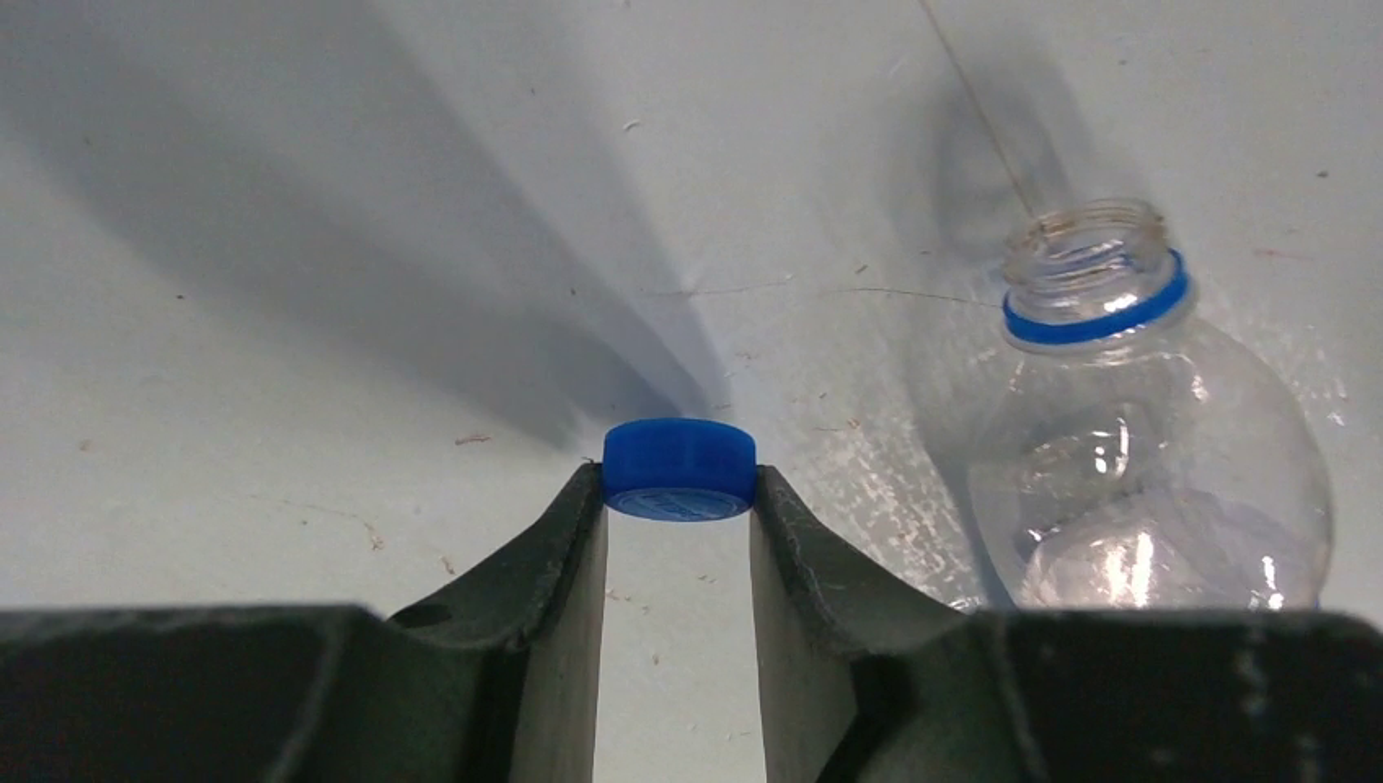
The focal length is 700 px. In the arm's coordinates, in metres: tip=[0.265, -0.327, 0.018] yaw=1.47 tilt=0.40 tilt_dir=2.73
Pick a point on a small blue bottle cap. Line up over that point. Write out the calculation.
Small blue bottle cap: at (679, 472)
Where the gripper would land: (684, 476)
Error right in the image ≈ -0.003 m
Error up in the image ≈ 0.015 m
Image right, in the arm's axes = (cos(yaw), sin(yaw)) = (cos(1.47), sin(1.47)) = (0.101, 0.995)
Image up, in the arm's axes = (-sin(yaw), cos(yaw)) = (-0.995, 0.101)
Move = error right × image right + error up × image up = -0.003 × (0.101, 0.995) + 0.015 × (-0.995, 0.101) = (-0.015, -0.001) m
Goal = tip + move = (0.265, -0.327) + (-0.015, -0.001) = (0.250, -0.328) m
Length of the move = √((-0.015)² + (-0.001)²) = 0.015 m
Lined up to begin with (within 0.02 m)? 0.015 < 0.02, so yes
